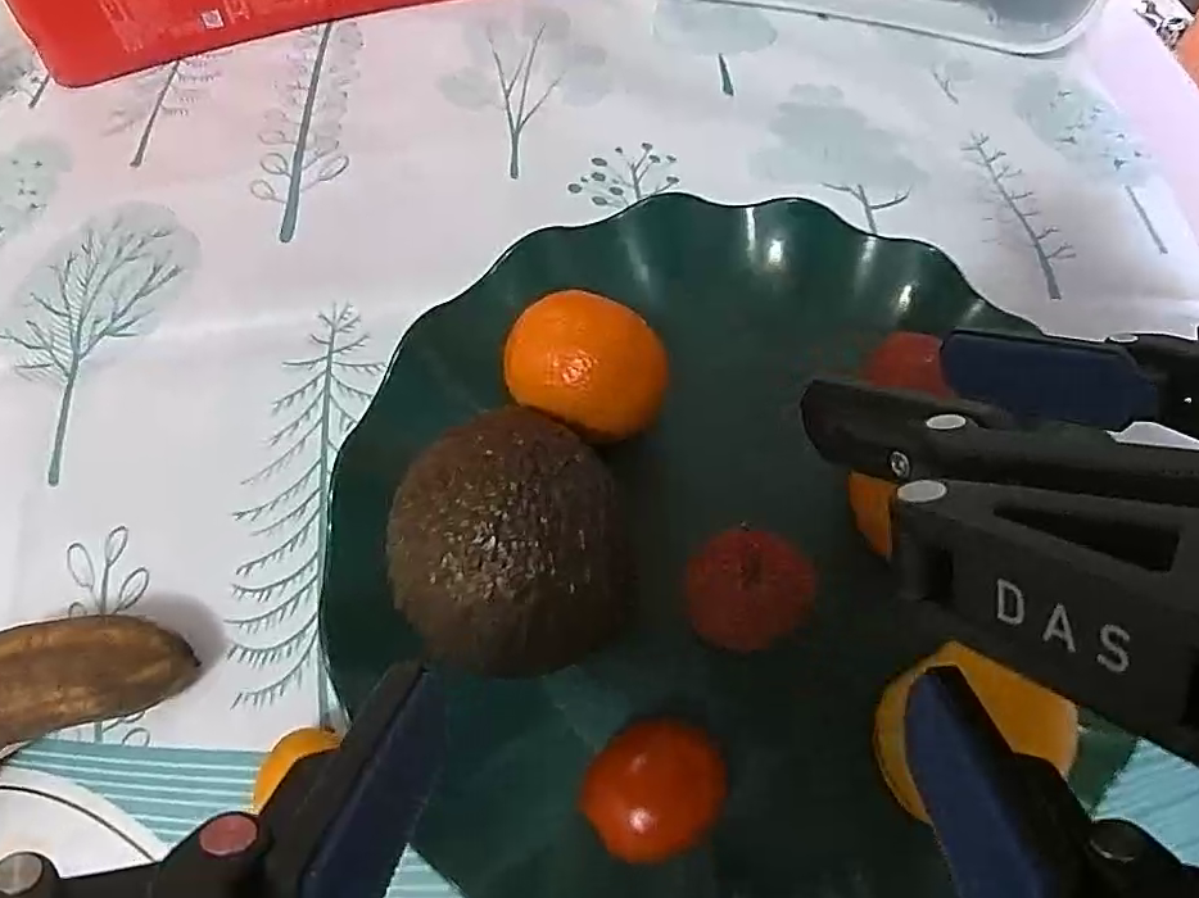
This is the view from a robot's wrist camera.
(1) Depth reading at the tree-print cloth? Give it in centimetres. Round it. Leave out the unit.
Solution: 26
(2) Who's closer to the camera, the avocado or the dark green scalloped plate?
Solution: avocado
(3) open gripper how much for the red lychee-like fruit? Give it in centimetres. Round it. Leave out the unit.
Solution: 3
(4) which is nearer, the small tomato or the mandarin
Solution: small tomato
(5) What depth would a depth sensor at the camera report for the brown banana? Give it in centimetres. Round it. Leave out the unit.
Solution: 16
